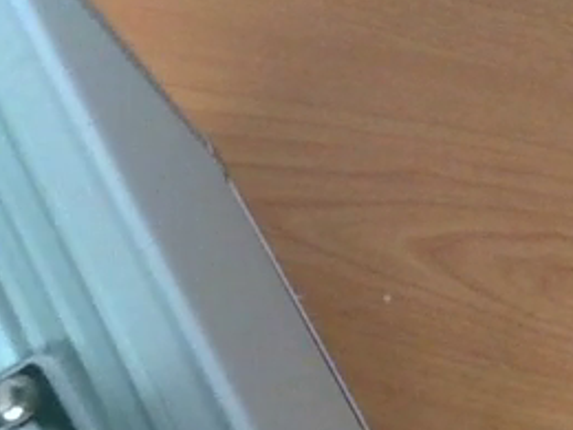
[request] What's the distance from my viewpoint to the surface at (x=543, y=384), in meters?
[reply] I'd say 0.345 m.
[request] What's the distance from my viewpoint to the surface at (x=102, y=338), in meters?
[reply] I'd say 0.108 m.
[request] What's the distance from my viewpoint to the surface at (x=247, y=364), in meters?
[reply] I'd say 0.131 m.
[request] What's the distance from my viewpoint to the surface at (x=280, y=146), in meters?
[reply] I'd say 0.371 m.
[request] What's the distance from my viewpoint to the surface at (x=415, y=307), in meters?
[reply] I'd say 0.352 m.
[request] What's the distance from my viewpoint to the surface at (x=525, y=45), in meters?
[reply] I'd say 0.386 m.
